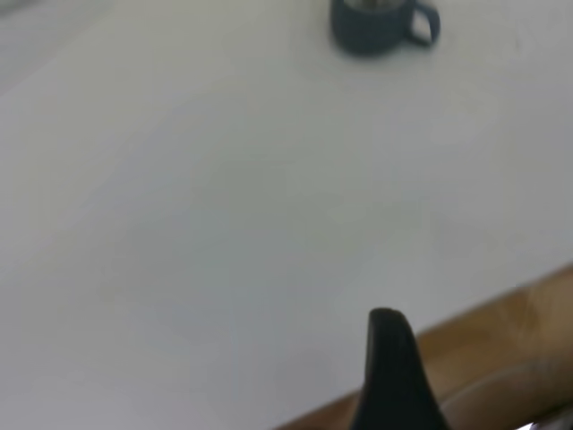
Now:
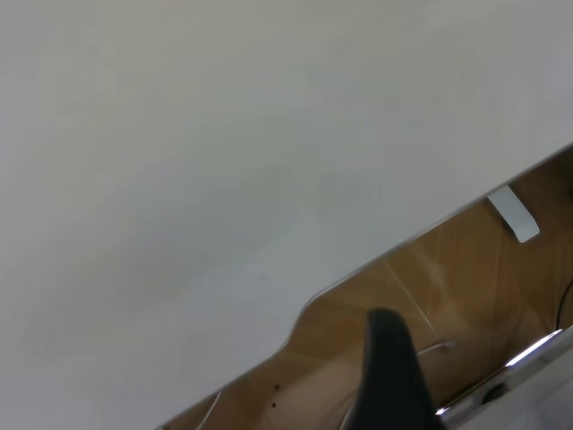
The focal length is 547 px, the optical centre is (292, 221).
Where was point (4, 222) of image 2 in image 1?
[167, 243]
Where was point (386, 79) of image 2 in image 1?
[508, 134]
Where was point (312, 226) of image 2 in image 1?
[427, 270]
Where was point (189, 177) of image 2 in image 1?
[319, 216]
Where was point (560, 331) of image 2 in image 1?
out of view
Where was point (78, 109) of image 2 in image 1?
[229, 149]
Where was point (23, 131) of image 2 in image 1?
[185, 166]
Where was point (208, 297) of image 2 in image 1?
[330, 325]
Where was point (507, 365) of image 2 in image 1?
out of view
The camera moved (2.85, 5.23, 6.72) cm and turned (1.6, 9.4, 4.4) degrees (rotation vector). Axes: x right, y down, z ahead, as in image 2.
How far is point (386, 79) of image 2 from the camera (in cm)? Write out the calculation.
Match in image 1: (508, 134)
Lens distortion: small
With the camera's turn undone = (508, 134) rotated by (-1.6, -9.4, -4.4) degrees = (403, 141)
Disparity in y = 141 - 79 = 62 px
Pixels from centre = 141 - 221 = -80 px
Depth = (focal length * move down - pixels from centre * move ahead) / disparity = (547 * 5.23 - (-80) * 6.72) / 62 = (2860.81 - (-537.6)) / 62 = 3398.41 / 62 = 54.8 cm
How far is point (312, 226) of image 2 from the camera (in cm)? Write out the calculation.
Match in image 1: (427, 270)
Lens distortion: small
With the camera's turn undone = (427, 270) rotated by (-1.6, -9.4, -4.4) degrees = (339, 277)
Disparity in y = 277 - 226 = 51 px
Pixels from centre = 277 - 221 = 56 px
Depth = (focal length * move down - pixels from centre * move ahead) / disparity = (547 * 5.23 - 56 * 6.72) / 51 = (2860.81 - 376.32) / 51 = 2484.49 / 51 = 48.7 cm
